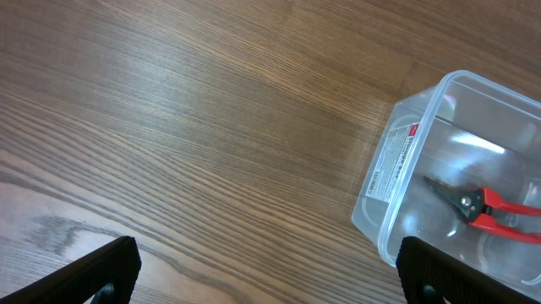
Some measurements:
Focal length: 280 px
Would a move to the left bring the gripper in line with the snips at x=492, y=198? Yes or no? no
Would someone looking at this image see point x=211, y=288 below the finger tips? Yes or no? yes
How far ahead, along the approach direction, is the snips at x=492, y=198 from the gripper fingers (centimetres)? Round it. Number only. 20
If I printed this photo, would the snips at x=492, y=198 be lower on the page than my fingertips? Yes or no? no
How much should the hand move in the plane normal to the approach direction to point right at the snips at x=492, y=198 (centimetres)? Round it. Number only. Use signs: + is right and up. 26, -12
